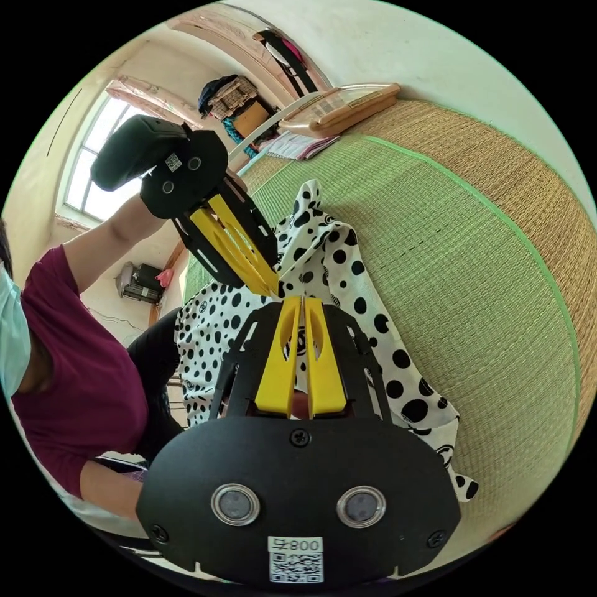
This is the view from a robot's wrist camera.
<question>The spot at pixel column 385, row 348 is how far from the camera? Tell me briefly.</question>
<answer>Looks like 0.152 meters.</answer>
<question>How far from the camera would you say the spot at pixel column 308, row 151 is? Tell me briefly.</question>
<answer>Estimated at 0.331 meters.</answer>
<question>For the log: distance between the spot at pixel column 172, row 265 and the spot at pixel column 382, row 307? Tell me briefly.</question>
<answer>~3.747 meters</answer>
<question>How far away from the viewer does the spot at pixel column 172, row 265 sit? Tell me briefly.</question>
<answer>The depth is 2.794 meters.</answer>
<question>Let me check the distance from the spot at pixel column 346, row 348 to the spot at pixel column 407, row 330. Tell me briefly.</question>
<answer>Approximately 0.111 meters.</answer>
